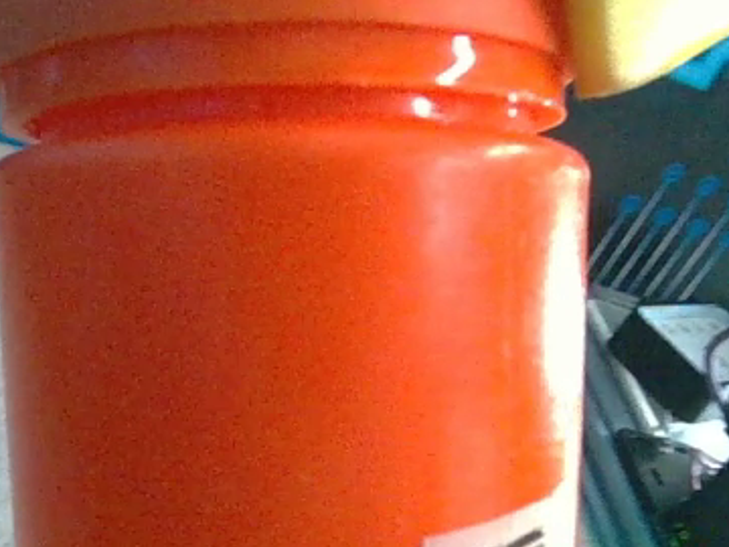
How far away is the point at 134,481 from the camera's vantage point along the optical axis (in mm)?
51

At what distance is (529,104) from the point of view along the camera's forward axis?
0.06 m

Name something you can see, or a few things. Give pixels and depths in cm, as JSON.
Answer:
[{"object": "orange bottle", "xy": [290, 454], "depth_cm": 5.0}]

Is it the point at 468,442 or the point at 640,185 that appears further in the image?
the point at 640,185

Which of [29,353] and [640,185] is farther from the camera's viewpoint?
[640,185]

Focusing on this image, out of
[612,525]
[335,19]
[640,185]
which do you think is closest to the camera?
[335,19]

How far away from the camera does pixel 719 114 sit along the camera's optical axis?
0.69 metres

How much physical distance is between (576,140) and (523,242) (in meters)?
0.66

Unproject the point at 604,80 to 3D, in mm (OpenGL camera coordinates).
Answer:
(18, 14, -61)

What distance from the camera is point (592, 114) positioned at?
2.230ft

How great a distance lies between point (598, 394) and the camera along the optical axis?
0.62 meters

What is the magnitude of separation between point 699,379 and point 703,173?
0.665 feet

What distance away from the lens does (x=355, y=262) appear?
0.05m

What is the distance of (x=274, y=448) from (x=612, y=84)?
0.120 feet

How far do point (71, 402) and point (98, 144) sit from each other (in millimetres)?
17

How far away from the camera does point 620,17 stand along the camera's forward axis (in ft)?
0.19

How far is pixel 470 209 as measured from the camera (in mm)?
53

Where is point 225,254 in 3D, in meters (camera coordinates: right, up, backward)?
(-0.009, 0.001, -0.049)
